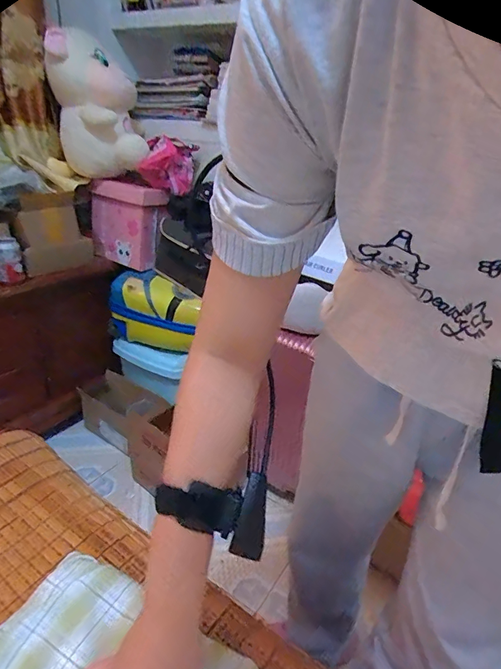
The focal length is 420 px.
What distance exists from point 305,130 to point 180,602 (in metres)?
0.351

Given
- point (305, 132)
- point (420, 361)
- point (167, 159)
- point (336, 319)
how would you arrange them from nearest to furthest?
point (305, 132)
point (420, 361)
point (336, 319)
point (167, 159)

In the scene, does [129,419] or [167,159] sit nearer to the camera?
[167,159]

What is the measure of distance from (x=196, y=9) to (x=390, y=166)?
1498 millimetres

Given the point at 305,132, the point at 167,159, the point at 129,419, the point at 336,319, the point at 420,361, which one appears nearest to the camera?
the point at 305,132

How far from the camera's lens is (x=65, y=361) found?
1504 millimetres

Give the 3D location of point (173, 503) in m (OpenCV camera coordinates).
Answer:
(-0.063, 0.138, 0.345)

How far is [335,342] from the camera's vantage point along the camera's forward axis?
462mm

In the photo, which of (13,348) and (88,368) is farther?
(88,368)

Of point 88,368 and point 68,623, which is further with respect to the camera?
point 88,368

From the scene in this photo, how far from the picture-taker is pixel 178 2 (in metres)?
1.270

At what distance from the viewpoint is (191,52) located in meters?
1.395

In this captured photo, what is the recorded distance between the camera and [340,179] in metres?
0.247

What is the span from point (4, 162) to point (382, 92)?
1341 millimetres

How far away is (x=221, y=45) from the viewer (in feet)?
4.482

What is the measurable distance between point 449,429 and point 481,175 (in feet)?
0.958

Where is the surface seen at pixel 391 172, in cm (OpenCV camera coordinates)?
(7.5, -8.6, 22.5)

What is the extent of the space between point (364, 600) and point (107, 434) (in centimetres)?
104.1

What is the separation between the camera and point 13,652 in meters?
0.391

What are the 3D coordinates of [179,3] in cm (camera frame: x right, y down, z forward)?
(-21.2, -99.3, 126.9)

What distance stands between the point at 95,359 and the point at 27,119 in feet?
2.659

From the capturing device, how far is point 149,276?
1328 millimetres

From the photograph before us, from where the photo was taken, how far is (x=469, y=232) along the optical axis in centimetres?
22.2
